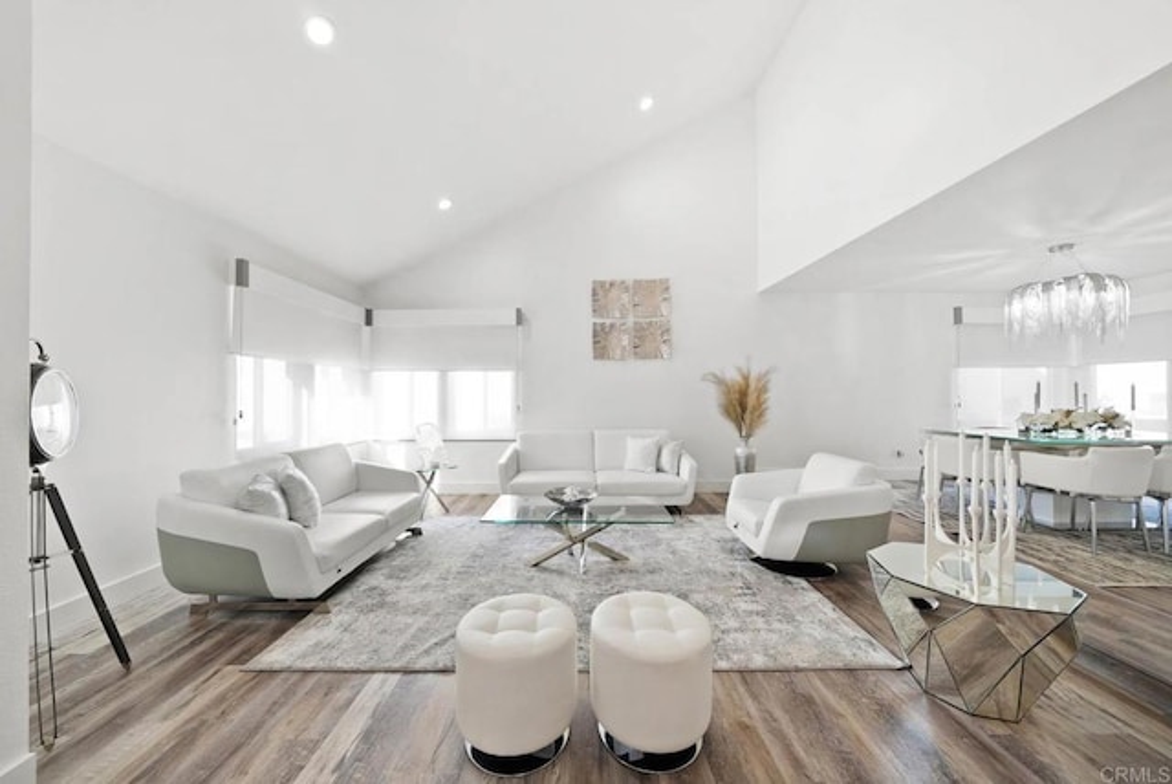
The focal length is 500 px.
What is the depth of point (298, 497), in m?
3.03
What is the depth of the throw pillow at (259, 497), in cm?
278.5
